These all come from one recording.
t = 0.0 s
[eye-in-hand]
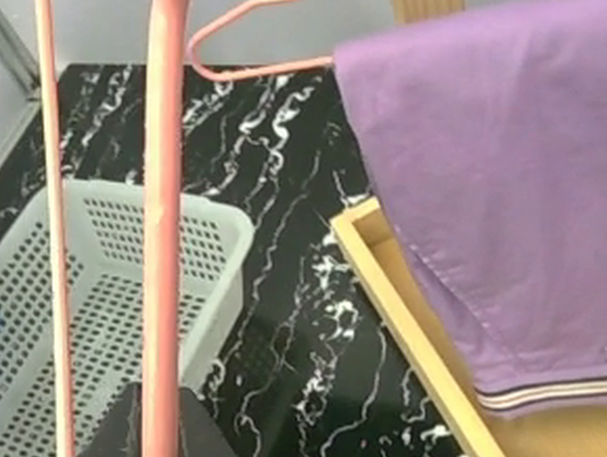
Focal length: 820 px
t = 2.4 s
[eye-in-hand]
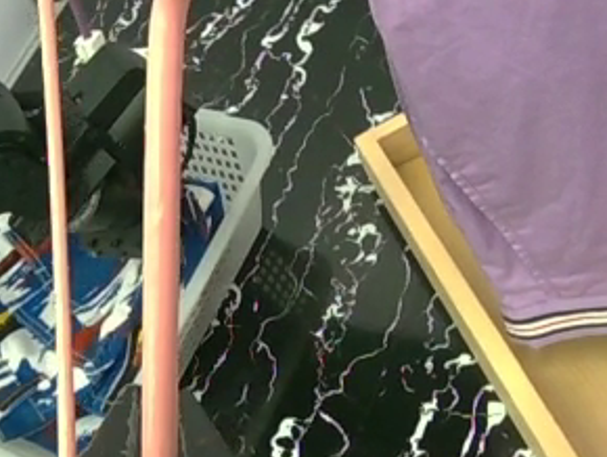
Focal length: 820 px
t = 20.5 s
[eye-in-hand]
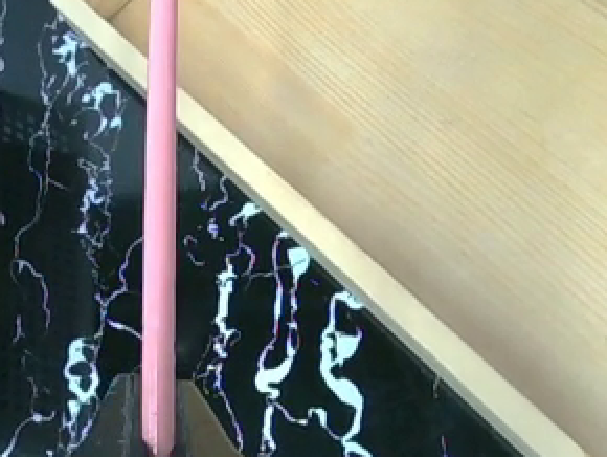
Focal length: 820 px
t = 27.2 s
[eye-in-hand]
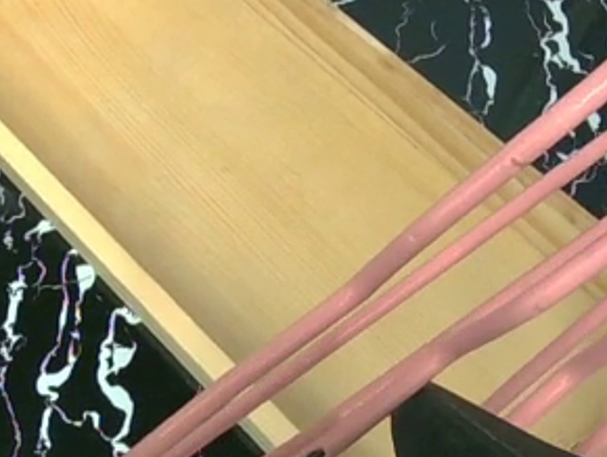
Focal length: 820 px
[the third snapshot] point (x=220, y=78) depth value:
22 inches
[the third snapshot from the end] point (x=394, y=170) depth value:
28 inches
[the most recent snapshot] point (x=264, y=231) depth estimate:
22 inches
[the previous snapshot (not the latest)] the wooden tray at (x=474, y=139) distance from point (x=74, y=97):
11 inches
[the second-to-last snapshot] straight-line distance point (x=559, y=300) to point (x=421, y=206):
4 inches
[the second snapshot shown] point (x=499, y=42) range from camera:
16 inches
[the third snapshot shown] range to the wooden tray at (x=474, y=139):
20 inches
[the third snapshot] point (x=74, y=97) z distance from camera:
23 inches
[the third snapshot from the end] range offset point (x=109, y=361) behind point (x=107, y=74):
6 inches
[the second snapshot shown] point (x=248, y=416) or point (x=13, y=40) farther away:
Point (x=13, y=40)
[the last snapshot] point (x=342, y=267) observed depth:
22 inches
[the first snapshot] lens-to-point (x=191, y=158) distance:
38 inches
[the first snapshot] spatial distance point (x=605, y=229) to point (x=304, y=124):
20 inches
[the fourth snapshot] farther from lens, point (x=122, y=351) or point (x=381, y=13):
Point (x=381, y=13)
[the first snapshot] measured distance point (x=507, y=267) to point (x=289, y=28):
21 inches
